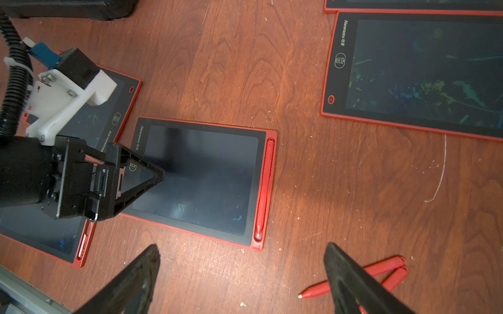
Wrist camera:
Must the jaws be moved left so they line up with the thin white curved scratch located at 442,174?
no
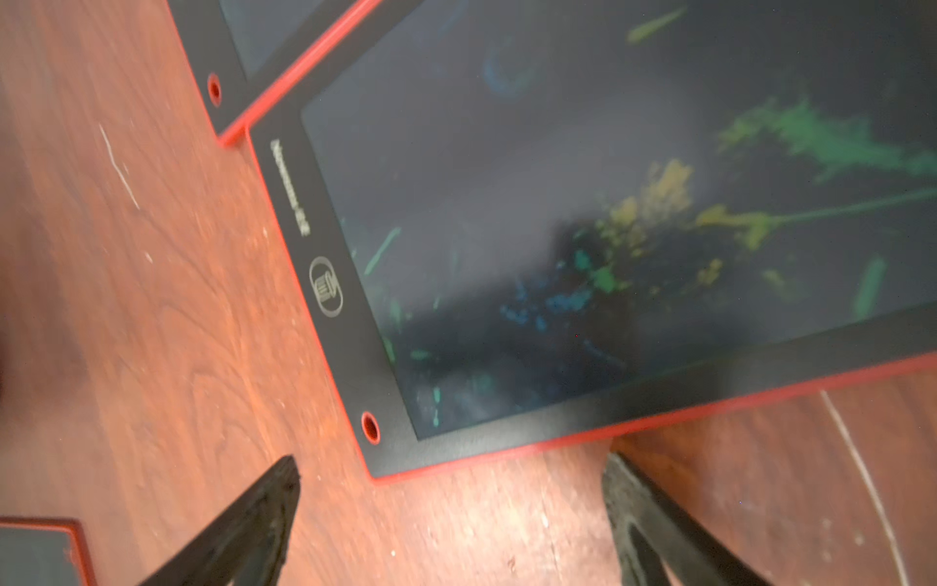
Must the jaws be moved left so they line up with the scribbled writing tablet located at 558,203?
no
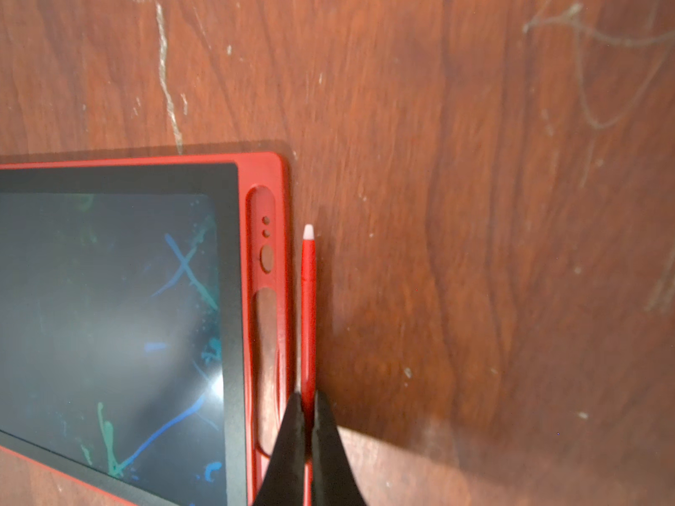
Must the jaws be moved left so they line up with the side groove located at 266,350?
yes
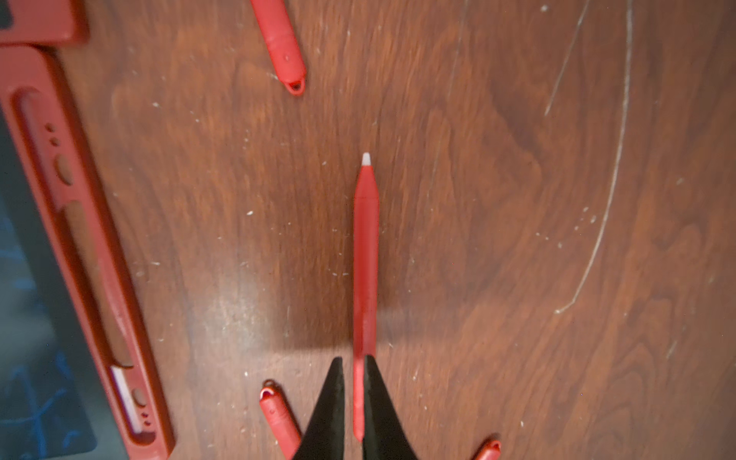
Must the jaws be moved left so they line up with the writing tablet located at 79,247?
yes
